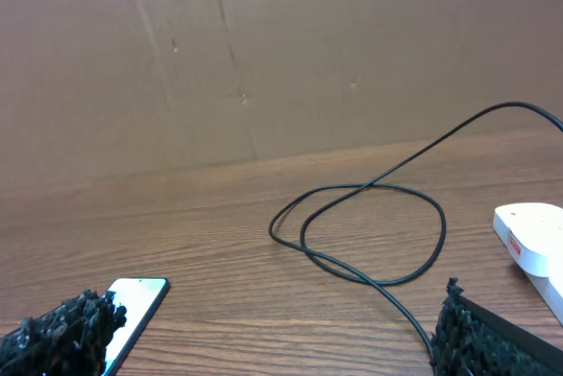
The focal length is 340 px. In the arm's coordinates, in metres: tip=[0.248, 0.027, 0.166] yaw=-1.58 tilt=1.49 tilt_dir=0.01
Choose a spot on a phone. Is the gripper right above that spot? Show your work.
Phone: pixel (140, 294)
Going straight down, the gripper lands: below the image
Error right in the image ≈ -0.189 m
Error up in the image ≈ 0.200 m
Image right, in the arm's axes = (cos(yaw), sin(yaw)) = (cos(-1.58), sin(-1.58)) = (-0.009, -1.000)
Image up, in the arm's axes = (-sin(yaw), cos(yaw)) = (1.000, -0.009)
Move = error right × image right + error up × image up = -0.189 × (-0.009, -1.000) + 0.200 × (1.000, -0.009) = (0.202, 0.187) m
Goal = tip + move = (0.248, 0.027) + (0.202, 0.187) = (0.450, 0.214) m
Distance to move = √(0.202² + 0.187²) = 0.275 m
Lined up (within 0.02 m)? 0.275 ≥ 0.02, so no
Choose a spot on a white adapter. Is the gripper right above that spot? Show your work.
White adapter: pixel (562, 254)
Going straight down, the gripper lands: below the image
Error right in the image ≈ 0.195 m
Error up in the image ≈ 0.134 m
Image right, in the arm's axes = (cos(yaw), sin(yaw)) = (cos(-1.58), sin(-1.58)) = (-0.009, -1.000)
Image up, in the arm's axes = (-sin(yaw), cos(yaw)) = (1.000, -0.009)
Move = error right × image right + error up × image up = 0.195 × (-0.009, -1.000) + 0.134 × (1.000, -0.009) = (0.132, -0.196) m
Goal = tip + move = (0.248, 0.027) + (0.132, -0.196) = (0.380, -0.169) m
Distance to move = √(0.132² + (-0.196)²) = 0.236 m
Lined up (within 0.02 m)? 0.236 ≥ 0.02, so no
